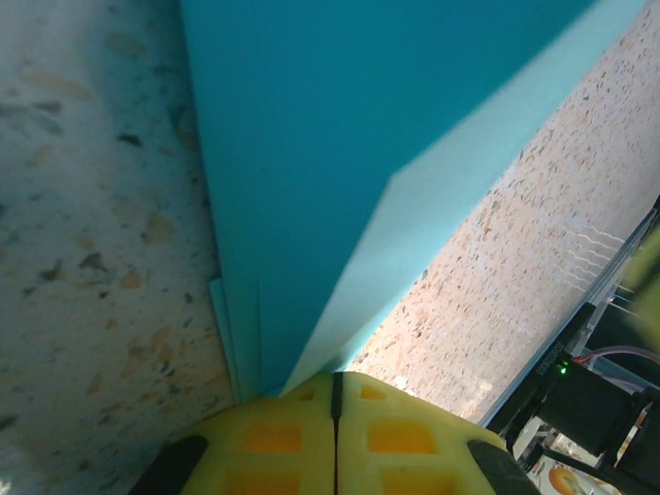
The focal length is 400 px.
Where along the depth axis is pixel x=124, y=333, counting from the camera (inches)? The range from the camera to pixel x=124, y=333 is 2.0 in.
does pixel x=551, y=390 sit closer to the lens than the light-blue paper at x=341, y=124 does no
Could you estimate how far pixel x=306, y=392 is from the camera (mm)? Pixel x=306, y=392 sits 79 mm from the camera.
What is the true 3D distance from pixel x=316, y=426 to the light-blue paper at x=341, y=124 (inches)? The distance of pixel x=316, y=426 from the light-blue paper at x=341, y=124 is about 1.9 in.
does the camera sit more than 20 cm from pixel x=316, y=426 no
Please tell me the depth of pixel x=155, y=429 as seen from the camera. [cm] The estimated depth of pixel x=155, y=429 from the camera is 6.2 cm.
